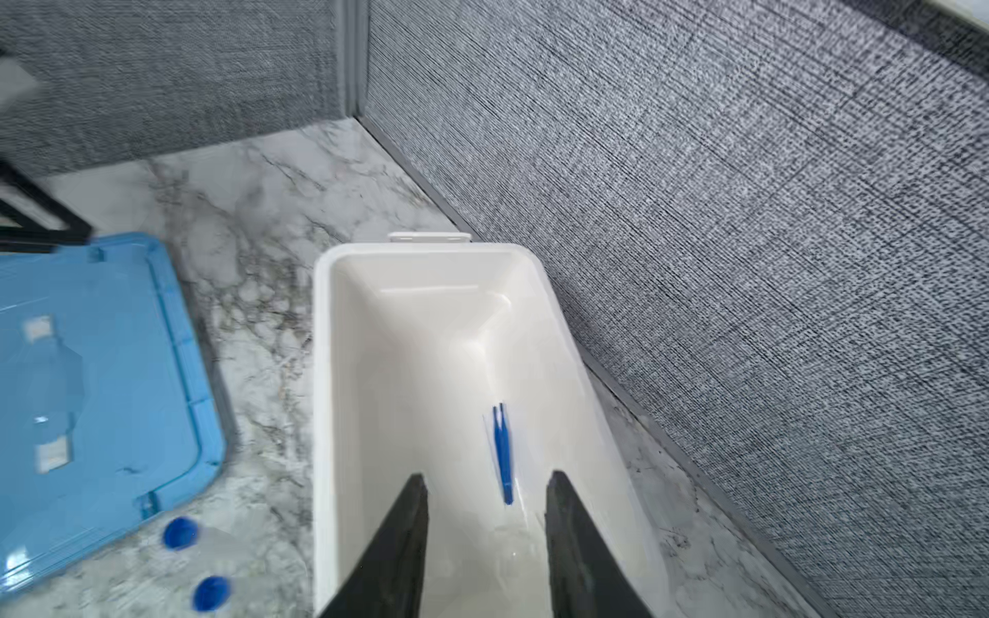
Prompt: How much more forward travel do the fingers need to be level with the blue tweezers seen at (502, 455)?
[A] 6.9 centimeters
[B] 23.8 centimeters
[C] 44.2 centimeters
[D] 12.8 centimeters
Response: [B]

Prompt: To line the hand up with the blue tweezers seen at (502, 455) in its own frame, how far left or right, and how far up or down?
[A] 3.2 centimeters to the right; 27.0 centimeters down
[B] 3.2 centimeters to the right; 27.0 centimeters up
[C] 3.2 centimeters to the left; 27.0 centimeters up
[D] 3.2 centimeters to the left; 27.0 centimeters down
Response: [A]

